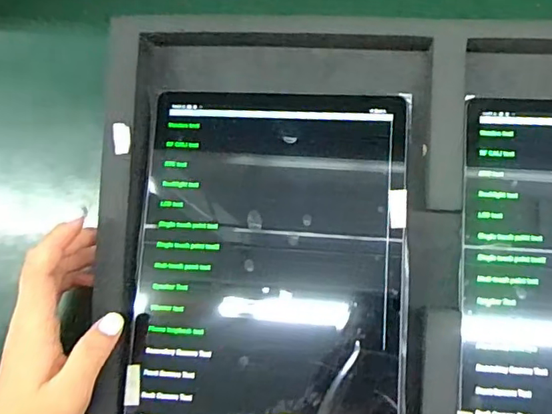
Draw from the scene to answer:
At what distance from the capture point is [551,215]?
30.3cm

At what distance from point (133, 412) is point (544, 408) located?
247mm

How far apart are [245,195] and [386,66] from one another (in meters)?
0.13

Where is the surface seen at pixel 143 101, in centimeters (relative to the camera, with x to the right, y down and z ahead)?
(-8.3, -6.7, 35.3)

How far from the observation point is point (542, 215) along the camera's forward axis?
0.30m

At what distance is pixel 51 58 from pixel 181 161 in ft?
0.47

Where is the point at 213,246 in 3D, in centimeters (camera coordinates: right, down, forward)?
(-3.8, 2.6, 34.0)

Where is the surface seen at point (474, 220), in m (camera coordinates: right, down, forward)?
(0.125, 0.009, 0.312)

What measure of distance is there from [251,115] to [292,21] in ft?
0.24

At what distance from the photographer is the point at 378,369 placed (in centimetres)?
31.1

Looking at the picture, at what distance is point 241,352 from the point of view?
0.32 m

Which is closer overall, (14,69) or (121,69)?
(121,69)

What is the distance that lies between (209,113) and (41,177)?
0.13 metres

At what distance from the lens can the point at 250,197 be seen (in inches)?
13.35

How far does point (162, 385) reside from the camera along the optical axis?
0.33m

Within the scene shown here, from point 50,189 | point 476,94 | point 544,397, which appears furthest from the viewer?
point 50,189

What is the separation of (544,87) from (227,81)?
0.687 ft

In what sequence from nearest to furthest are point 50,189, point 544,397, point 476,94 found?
point 544,397 < point 476,94 < point 50,189

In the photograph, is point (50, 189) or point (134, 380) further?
point (50, 189)

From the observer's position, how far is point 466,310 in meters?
0.30

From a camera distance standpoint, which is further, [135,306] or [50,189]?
[50,189]

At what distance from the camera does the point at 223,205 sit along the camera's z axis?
0.34 meters

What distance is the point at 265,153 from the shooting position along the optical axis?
1.143 ft
